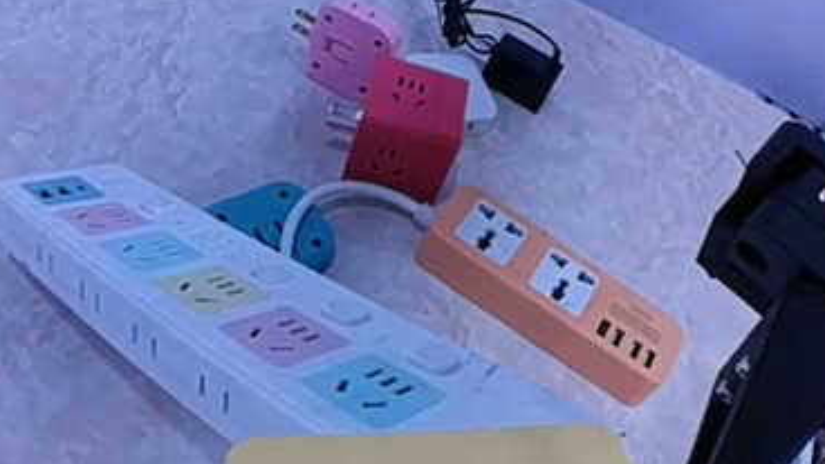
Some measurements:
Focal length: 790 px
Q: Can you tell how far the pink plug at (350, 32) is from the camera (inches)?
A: 19.1 in.
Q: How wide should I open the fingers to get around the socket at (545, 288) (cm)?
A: 5.6 cm.
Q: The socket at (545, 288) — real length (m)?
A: 0.157 m.
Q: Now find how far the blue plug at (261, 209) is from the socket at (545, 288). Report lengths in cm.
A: 16.3 cm.
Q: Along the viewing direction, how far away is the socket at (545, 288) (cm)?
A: 43.4 cm.
